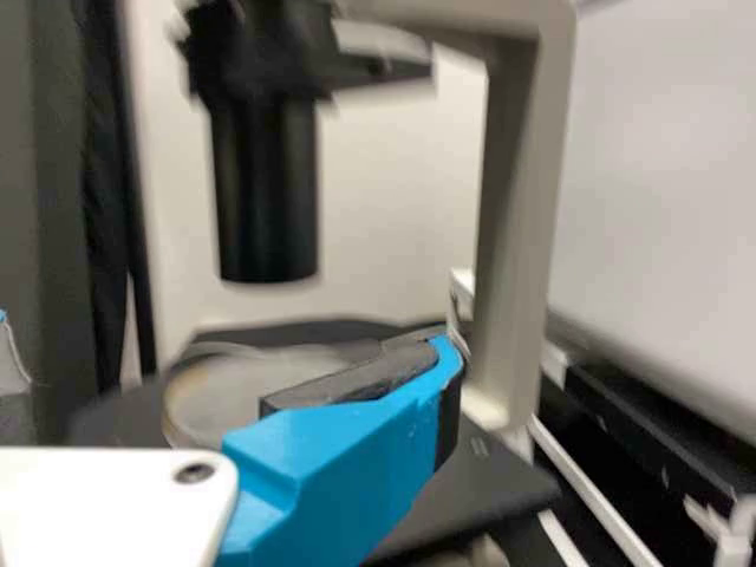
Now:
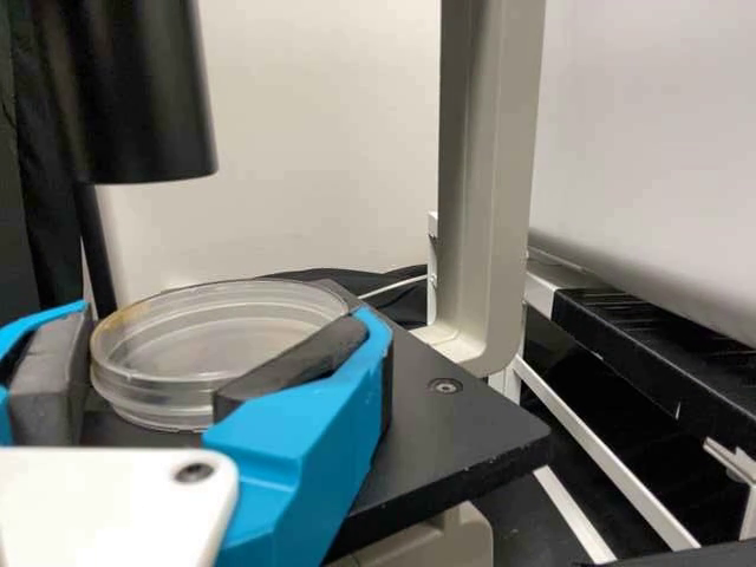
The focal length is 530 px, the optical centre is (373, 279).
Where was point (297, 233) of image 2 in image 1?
[327, 281]
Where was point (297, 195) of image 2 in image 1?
[329, 247]
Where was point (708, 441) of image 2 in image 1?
[686, 497]
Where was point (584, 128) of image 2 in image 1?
[595, 227]
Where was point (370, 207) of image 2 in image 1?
[396, 261]
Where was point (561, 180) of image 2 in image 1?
[575, 266]
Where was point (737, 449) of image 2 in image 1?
[708, 506]
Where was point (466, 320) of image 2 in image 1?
[491, 386]
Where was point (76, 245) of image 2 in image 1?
[125, 281]
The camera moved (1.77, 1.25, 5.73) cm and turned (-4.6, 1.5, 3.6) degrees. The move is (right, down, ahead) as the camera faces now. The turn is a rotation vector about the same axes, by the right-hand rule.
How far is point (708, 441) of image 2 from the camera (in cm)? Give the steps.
Match in image 1: (686, 497)
Lens distortion: small
Corrected for the turn = (686, 497) rotated by (4.6, -1.5, -3.6) degrees = (671, 427)
Disparity in x = 671 − 708 = -37 px
Pixels from centre = 671 − 373 = 298 px
Depth = (focal length × move right − pixels from centre × move ahead) ÷ disparity = (530 × 1.77 − 298 × 5.73) ÷ (-37) = (938.1 − 1707.54) ÷ (-37) = -769.44 ÷ (-37) = 20.8 cm
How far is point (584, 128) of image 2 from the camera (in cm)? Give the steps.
Match in image 1: (595, 227)
Lens distortion: small
Corrected for the turn = (595, 227) rotated by (4.6, -1.5, -3.6) degrees = (576, 171)
Disparity in y = 171 − 128 = 43 px
Pixels from centre = 171 − 279 = -108 px
Depth = (focal length × move down − pixels from centre × move ahead) ÷ disparity = (530 × 1.25 − (-108) × 5.73) ÷ 43 = (662.5 − (-618.84)) ÷ 43 = 1281.34 ÷ 43 = 29.8 cm
